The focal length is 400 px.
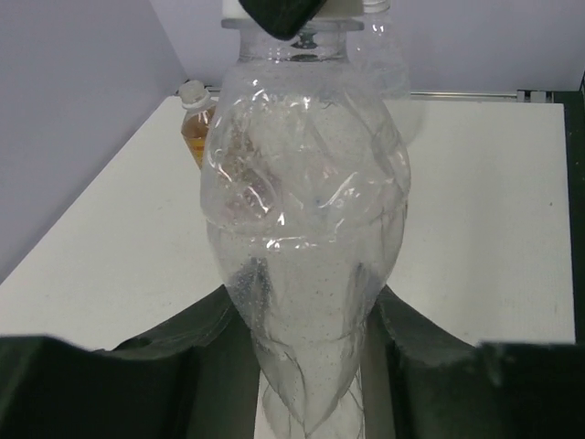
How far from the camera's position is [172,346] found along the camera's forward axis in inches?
2.86

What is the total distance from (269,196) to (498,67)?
64.8 cm

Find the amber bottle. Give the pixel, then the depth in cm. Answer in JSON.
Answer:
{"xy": [197, 123], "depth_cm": 43.4}

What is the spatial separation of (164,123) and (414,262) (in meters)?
0.540

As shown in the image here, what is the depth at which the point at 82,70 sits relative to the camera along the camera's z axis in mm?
656

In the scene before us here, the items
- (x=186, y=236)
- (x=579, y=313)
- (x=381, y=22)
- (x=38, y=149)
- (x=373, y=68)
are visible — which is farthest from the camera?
(x=38, y=149)

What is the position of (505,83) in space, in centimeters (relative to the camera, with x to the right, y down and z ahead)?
(34.4, -21.9, 60.8)

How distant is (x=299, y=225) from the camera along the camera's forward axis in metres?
0.090

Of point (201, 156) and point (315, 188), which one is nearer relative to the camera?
point (315, 188)

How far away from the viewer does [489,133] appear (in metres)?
0.527

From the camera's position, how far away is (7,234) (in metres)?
0.590

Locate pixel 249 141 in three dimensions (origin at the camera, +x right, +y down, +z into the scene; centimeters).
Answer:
(-0.9, -1.7, 8.8)

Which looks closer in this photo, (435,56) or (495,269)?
(495,269)

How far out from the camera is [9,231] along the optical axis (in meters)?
0.591

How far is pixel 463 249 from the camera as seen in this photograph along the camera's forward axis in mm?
424

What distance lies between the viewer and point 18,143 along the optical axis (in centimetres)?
58.7

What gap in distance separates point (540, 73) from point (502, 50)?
2.80 inches

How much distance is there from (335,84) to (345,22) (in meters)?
0.013

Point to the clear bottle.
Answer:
(307, 183)
